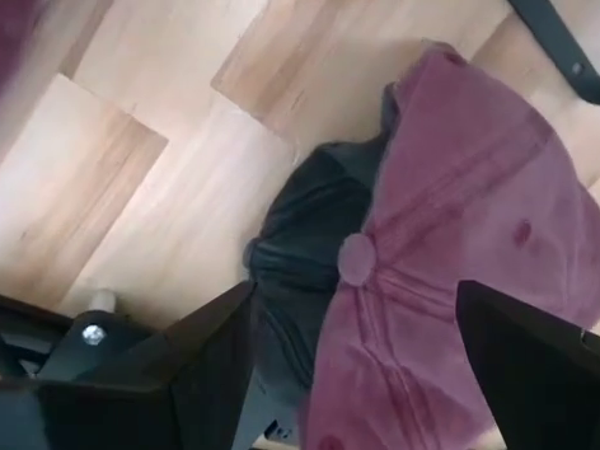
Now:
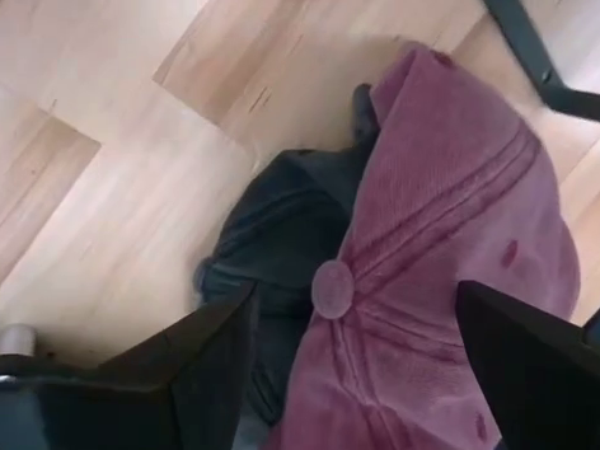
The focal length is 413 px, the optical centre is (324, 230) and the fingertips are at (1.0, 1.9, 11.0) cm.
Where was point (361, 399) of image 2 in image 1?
[382, 360]
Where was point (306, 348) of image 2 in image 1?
[334, 312]
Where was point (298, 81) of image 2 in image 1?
[332, 82]
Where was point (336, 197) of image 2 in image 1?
[365, 183]
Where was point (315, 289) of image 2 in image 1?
[341, 260]
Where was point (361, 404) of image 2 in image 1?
[382, 365]
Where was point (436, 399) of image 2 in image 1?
[449, 359]
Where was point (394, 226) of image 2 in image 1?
[409, 204]
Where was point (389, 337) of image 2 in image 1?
[407, 302]
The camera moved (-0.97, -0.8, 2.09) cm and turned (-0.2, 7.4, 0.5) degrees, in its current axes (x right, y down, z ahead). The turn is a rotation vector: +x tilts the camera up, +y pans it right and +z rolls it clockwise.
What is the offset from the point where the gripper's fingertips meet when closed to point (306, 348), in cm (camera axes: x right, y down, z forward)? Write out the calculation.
In image 1: (334, 312)
Lens distortion: small
With the camera's turn undone = (334, 312) rotated by (0.2, -7.4, -0.5) degrees = (281, 311)
Parallax in y = 311 - 348 = -37 px
Pixels from centre = 311 - 230 = 81 px
Depth = (focal length * move down - pixels from centre * move ahead) / parallax = (413 * (-0.8) - 81 * 2.09) / (-37) = (-330.4 - 169.29) / (-37) = -499.69 / (-37) = 13.5 cm
Right of the camera = (x - centre x) * depth / focal length = (306 - 324) * 13.5 / 413 = -0.6 cm
Down from the camera = (y - centre y) * depth / focal length = (348 - 230) * 13.5 / 413 = 3.9 cm
From the fingertips = (right, down, depth) - fingertips = (-0.6, 3.9, 13.5) - (1.0, 1.9, 11.0) = (-1.6, 2.0, 2.5) cm
Between the fingers? no
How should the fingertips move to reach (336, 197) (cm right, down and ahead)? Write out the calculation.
In image 1: (365, 183)
Lens distortion: small
With the camera's turn undone = (365, 183) rotated by (0.2, -7.4, -0.5) degrees = (311, 182)
Parallax in x = 311 - 336 = -25 px
Pixels from centre = 311 - 324 = -13 px
Depth = (focal length * move right - pixels from centre * move ahead) / parallax = (413 * (-0.97) - (-13) * 2.09) / (-25) = (-400.61 - (-27.17)) / (-25) = -373.44 / (-25) = 14.9 cm
Right of the camera = (x - centre x) * depth / focal length = (336 - 324) * 14.9 / 413 = 0.4 cm
Down from the camera = (y - centre y) * depth / focal length = (197 - 230) * 14.9 / 413 = -1.2 cm
From the fingertips = (right, down, depth) - fingertips = (0.4, -1.2, 14.9) - (1.0, 1.9, 11.0) = (-0.6, -3.1, 3.9) cm
Between the fingers? no
